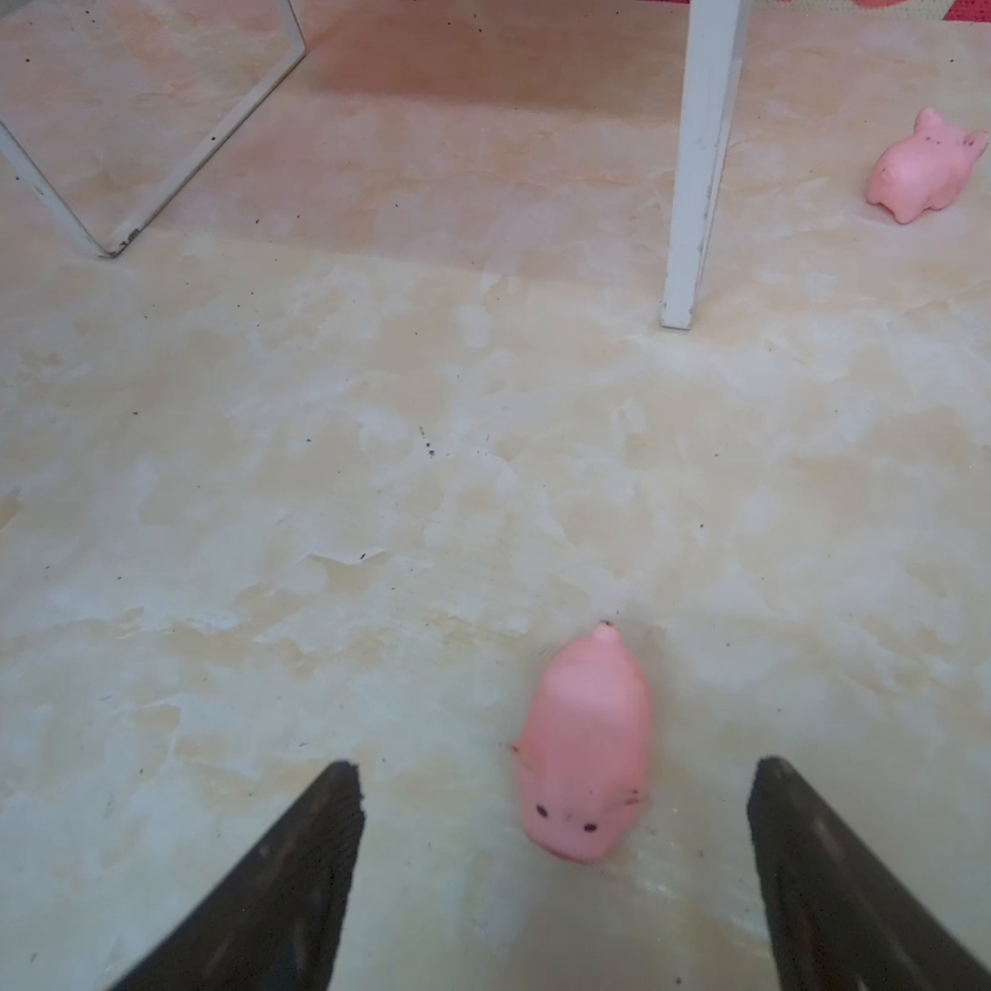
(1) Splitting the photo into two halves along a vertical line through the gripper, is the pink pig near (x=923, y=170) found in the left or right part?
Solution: right
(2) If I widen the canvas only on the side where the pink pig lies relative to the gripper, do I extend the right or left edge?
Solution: right
